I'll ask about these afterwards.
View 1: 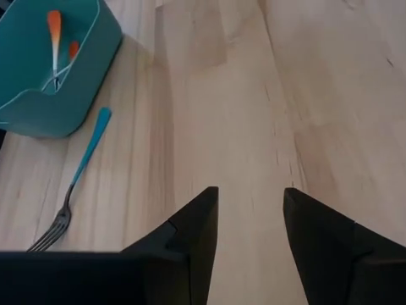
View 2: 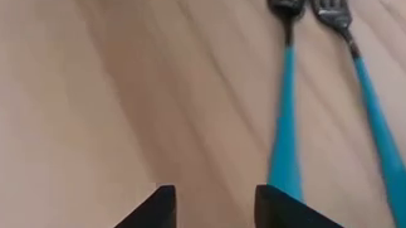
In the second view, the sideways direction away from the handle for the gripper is left.
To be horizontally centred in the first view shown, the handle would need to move right.
